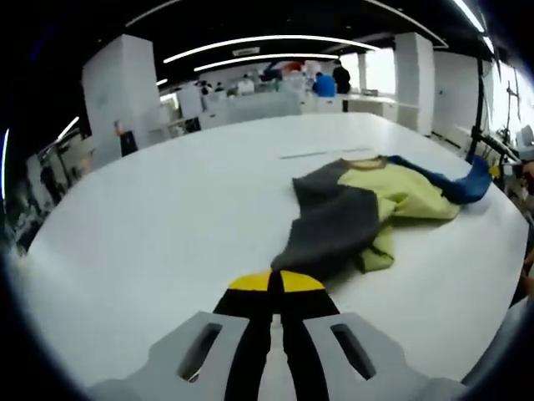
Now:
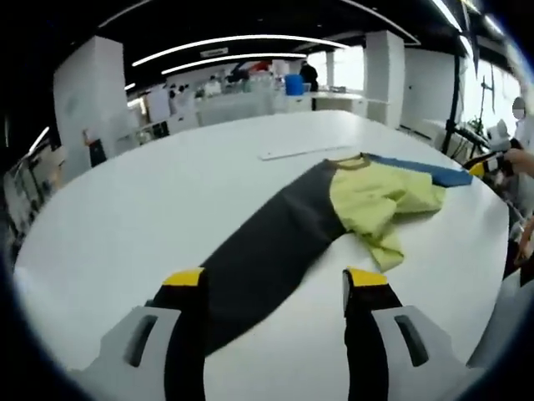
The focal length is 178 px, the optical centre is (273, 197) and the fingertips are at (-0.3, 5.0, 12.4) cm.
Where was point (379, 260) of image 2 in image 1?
[365, 260]
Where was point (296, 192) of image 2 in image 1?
[305, 188]
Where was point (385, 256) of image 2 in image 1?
[373, 257]
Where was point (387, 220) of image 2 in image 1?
[383, 221]
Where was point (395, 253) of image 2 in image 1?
[384, 255]
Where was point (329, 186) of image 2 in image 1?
[335, 184]
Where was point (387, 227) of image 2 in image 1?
[382, 228]
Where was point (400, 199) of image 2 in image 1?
[402, 201]
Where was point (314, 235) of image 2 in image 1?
[311, 230]
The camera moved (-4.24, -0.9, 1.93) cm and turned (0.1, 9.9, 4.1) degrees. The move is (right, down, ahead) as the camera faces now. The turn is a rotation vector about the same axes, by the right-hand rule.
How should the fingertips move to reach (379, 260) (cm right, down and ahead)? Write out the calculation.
Match in image 1: (365, 260)
Lens distortion: too large to triangulate
Estimated depth ≈ 18.8 cm
Right of the camera ≈ 13.5 cm
Down from the camera ≈ 8.0 cm
Offset = (right, down, depth) - fingertips = (13.5, 8.0, 18.8) - (-0.3, 5.0, 12.4) = (13.8, 3.0, 6.4) cm
Is that point where the fingertips would close? no
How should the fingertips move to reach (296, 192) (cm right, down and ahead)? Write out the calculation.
Match in image 1: (305, 188)
Lens distortion: small
Corrected for the turn = (305, 188) rotated by (-0.1, -9.9, -4.1) degrees = (273, 187)
Disparity in x = 273 - 296 = -23 px
Pixels from centre = 273 - 273 = 0 px
Depth = (focal length * move right - pixels from centre * move ahead) / disparity = (178 * (-4.24) - 0 * 1.93) / (-23) = (-754.72 - 0) / (-23) = -754.72 / (-23) = 32.8 cm
Right of the camera = (x - centre x) * depth / focal length = (296 - 273) * 32.8 / 178 = 4.2 cm
Down from the camera = (y - centre y) * depth / focal length = (192 - 197) * 32.8 / 178 = -0.9 cm
Offset = (right, down, depth) - fingertips = (4.2, -0.9, 32.8) - (-0.3, 5.0, 12.4) = (4.5, -5.9, 20.4) cm
Is that point where the fingertips would close? no
